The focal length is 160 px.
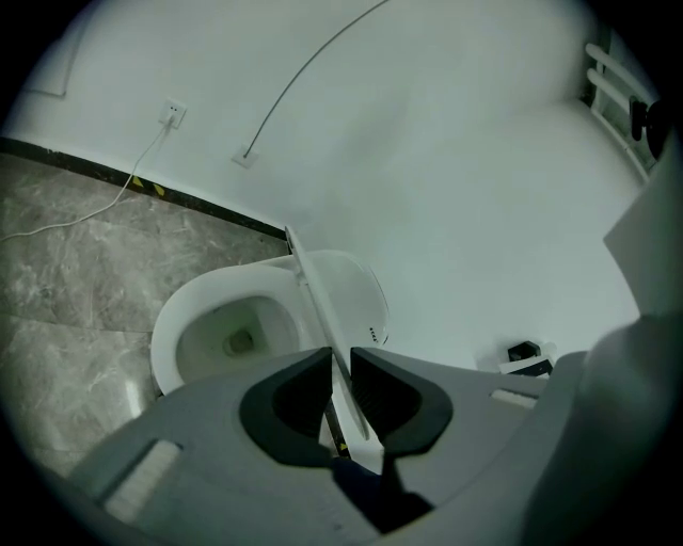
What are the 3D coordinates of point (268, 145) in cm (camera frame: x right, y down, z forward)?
(-31.6, -53.9, 55.0)

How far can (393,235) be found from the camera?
0.813 meters

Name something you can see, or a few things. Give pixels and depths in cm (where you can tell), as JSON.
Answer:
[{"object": "toilet lid", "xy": [318, 309]}, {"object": "open bowl", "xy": [231, 331], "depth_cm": 47.3}]

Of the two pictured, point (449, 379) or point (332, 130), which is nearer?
point (449, 379)

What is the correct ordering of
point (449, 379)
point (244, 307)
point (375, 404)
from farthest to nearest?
point (244, 307)
point (375, 404)
point (449, 379)

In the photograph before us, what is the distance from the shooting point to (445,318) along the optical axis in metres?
0.634

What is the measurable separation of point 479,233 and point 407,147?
0.578 m

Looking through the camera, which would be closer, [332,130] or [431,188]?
[332,130]

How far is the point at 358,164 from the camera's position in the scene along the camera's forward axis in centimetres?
77.3

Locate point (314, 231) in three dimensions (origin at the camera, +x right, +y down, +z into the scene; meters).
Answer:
(-0.196, -0.275, 1.099)

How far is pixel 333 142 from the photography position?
2.042ft

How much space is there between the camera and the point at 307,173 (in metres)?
0.750

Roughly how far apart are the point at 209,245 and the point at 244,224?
11.25 inches

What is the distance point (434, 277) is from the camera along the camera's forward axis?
685 mm

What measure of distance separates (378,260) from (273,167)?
2.308ft

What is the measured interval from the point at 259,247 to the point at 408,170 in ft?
3.391

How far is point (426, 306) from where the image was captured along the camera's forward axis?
686 mm

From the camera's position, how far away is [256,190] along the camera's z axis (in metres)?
0.747
